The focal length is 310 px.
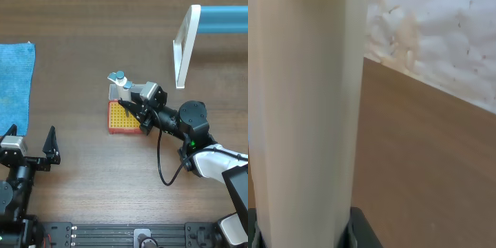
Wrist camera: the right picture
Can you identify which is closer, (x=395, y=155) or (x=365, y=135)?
(x=395, y=155)

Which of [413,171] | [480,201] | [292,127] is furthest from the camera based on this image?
[413,171]

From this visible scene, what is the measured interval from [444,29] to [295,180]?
55.3 cm

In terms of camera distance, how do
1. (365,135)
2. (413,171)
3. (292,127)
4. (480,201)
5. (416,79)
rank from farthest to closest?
(416,79) > (365,135) > (413,171) > (480,201) > (292,127)

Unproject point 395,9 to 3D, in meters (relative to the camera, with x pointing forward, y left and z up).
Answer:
(0.635, -0.042, 0.226)

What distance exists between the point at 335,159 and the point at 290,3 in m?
0.032

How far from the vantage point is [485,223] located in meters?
0.340

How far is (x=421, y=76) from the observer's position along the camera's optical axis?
0.632m

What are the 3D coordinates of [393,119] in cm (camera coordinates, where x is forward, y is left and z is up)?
(49.9, -3.1, 0.8)

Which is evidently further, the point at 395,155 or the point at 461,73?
the point at 461,73

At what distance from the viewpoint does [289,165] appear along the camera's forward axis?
6.3 cm

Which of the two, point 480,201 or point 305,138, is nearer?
point 305,138

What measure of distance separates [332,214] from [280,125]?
0.026 m

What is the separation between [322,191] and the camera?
0.221ft

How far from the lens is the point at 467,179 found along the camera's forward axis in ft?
1.298

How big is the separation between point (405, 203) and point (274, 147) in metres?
0.305

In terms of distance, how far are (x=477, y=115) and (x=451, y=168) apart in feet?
0.510

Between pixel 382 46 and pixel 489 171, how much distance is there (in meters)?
0.372

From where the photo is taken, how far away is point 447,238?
0.317m

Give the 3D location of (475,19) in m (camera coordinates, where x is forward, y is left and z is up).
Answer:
(0.528, -0.156, 0.163)

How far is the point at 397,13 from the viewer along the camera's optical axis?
2.079ft

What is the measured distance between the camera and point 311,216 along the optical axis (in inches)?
2.72

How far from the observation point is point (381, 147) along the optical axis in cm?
43.1
